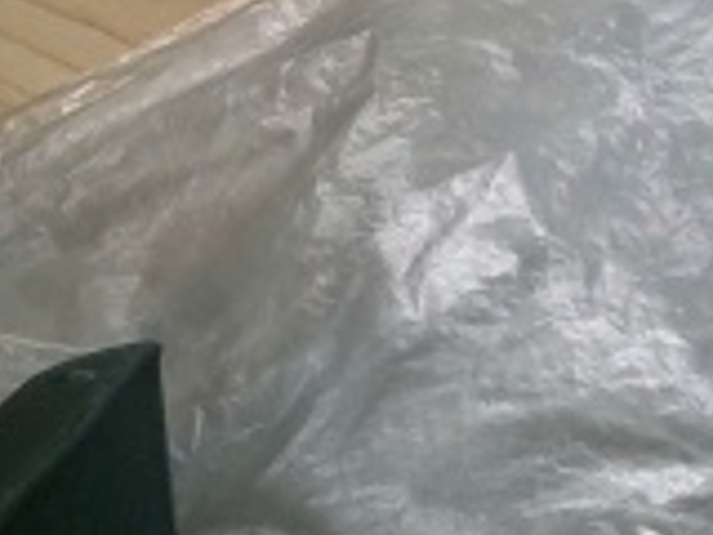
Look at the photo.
| measured depth of the surface at (x=135, y=412) | 84 millimetres. |
| measured depth of the bag at (x=590, y=251) | 119 millimetres. |
| measured depth of the surface at (x=363, y=443) | 109 millimetres. |
| measured depth of the surface at (x=274, y=185) | 130 millimetres. |
| measured depth of the surface at (x=692, y=345) | 109 millimetres. |
